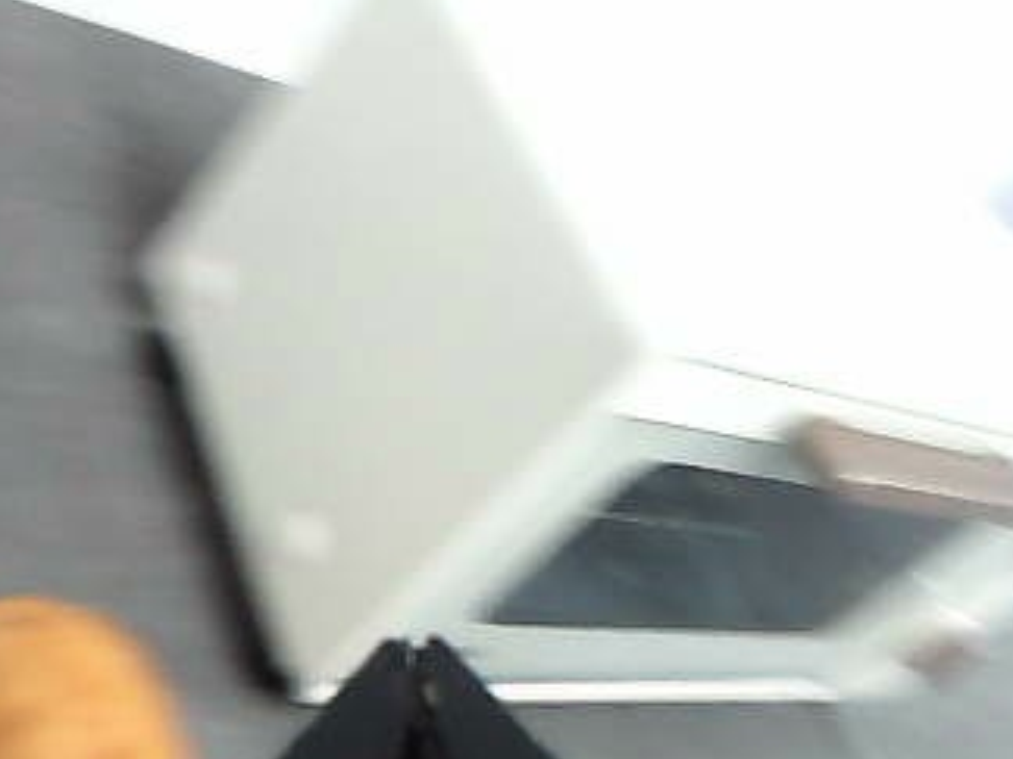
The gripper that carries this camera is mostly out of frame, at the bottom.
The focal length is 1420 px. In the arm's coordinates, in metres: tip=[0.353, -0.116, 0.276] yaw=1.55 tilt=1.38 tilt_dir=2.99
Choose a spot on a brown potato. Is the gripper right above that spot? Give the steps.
Brown potato: at (45, 732)
Going straight down, the gripper lands: below the picture
Offset right in the picture ≈ 0.020 m
Offset up in the picture ≈ 0.168 m
Picture right, in the arm's axes = (cos(yaw), sin(yaw)) = (cos(1.55), sin(1.55)) = (0.021, 1.000)
Picture up, in the arm's axes = (-sin(yaw), cos(yaw)) = (-1.000, 0.021)
Move = offset right × picture right + offset up × picture up = 0.020 × (0.021, 1.000) + 0.168 × (-1.000, 0.021) = (-0.168, 0.024) m
Target = tip + move = (0.353, -0.116) + (-0.168, 0.024) = (0.185, -0.092) m
Distance to move = √((-0.168)² + 0.024²) = 0.170 m
Lined up (within 0.02 m)? 0.170 ≥ 0.02, so no
